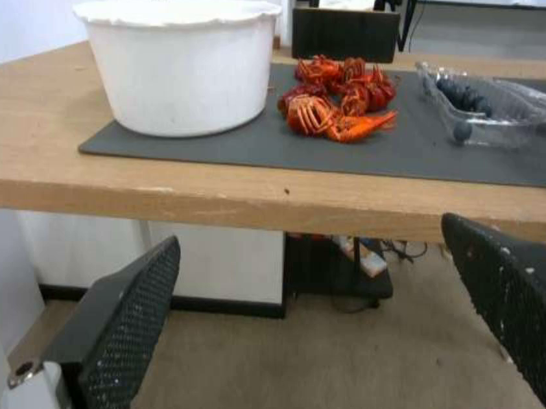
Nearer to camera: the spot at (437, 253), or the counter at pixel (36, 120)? The counter at pixel (36, 120).
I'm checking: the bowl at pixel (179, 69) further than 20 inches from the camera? No.
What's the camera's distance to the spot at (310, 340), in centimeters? About 114.6 centimeters.
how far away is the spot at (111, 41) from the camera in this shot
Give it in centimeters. About 30.8 centimeters.
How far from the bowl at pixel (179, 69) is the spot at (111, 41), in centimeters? About 6.8 centimeters.
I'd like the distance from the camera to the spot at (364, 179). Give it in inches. About 11.6 inches.
